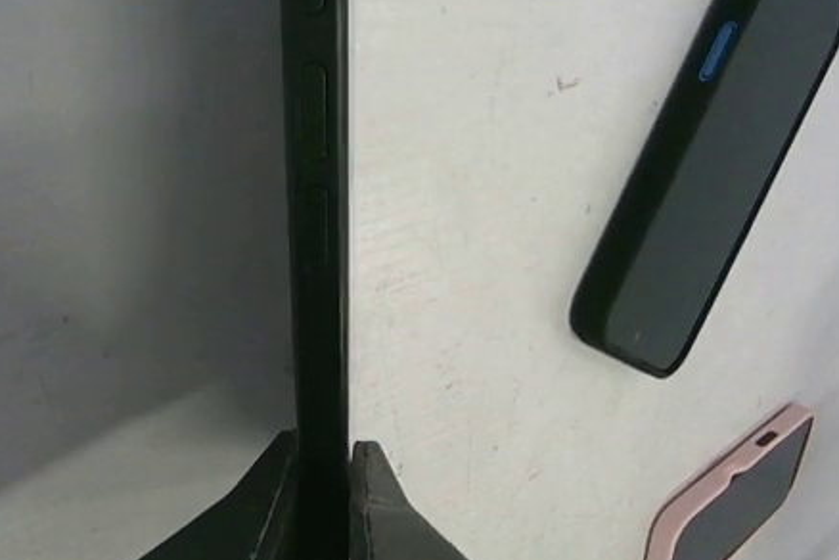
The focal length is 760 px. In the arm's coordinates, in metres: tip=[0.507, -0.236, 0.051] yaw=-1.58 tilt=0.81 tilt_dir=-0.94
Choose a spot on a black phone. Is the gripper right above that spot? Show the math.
Black phone: at (328, 219)
Going straight down, the gripper lands at: (241, 393)
Offset right in the image: about -0.017 m (measured parallel to the ground, though from here the point appears right of the landing spot)
Offset up in the image: about 0.054 m
Image right, in the arm's axes = (cos(yaw), sin(yaw)) = (cos(-1.58), sin(-1.58)) = (-0.009, -1.000)
Image up, in the arm's axes = (-sin(yaw), cos(yaw)) = (1.000, -0.009)
Move = offset right * image right + offset up * image up = -0.017 * (-0.009, -1.000) + 0.054 * (1.000, -0.009) = (0.054, 0.017) m
New position = tip + move = (0.507, -0.236) + (0.054, 0.017) = (0.561, -0.219) m
Length of the move = sqrt(0.054^2 + 0.017^2) = 0.057 m
Lined up (within 0.02 m)? 0.057 >= 0.02, so no
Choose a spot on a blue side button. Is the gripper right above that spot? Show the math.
Blue side button: at (725, 37)
Going straight down, the gripper lands at: (241, 393)
Offset right in the image: about 0.171 m
Offset up in the image: about 0.074 m
Image right, in the arm's axes = (cos(yaw), sin(yaw)) = (cos(-1.58), sin(-1.58)) = (-0.009, -1.000)
Image up, in the arm's axes = (-sin(yaw), cos(yaw)) = (1.000, -0.009)
Move = offset right * image right + offset up * image up = 0.171 * (-0.009, -1.000) + 0.074 * (1.000, -0.009) = (0.072, -0.172) m
New position = tip + move = (0.507, -0.236) + (0.072, -0.172) = (0.579, -0.408) m
Length of the move = sqrt(0.072^2 + (-0.172)^2) = 0.186 m
Lined up (within 0.02 m)? 0.186 >= 0.02, so no
